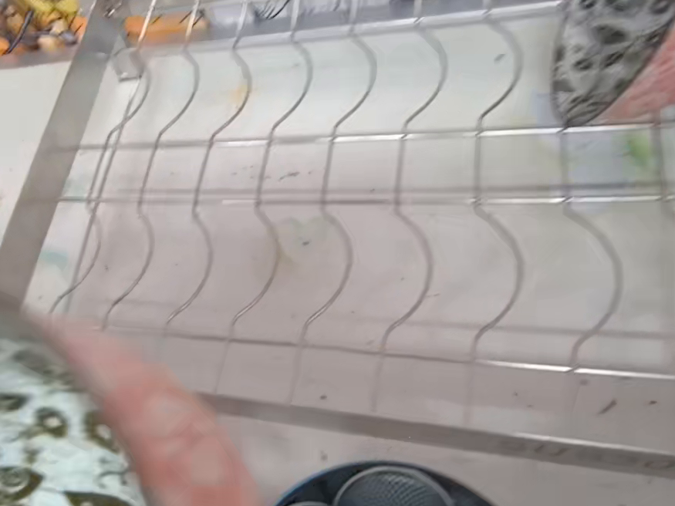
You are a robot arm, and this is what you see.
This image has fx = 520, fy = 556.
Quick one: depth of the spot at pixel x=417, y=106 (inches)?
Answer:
14.7 in
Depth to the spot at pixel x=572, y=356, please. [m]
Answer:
0.277 m
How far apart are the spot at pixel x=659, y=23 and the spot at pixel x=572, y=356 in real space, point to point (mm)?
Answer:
165 mm
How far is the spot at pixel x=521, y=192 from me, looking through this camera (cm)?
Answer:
33.2 cm
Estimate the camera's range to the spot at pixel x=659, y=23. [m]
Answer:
0.326 m
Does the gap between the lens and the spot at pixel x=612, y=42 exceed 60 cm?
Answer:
No
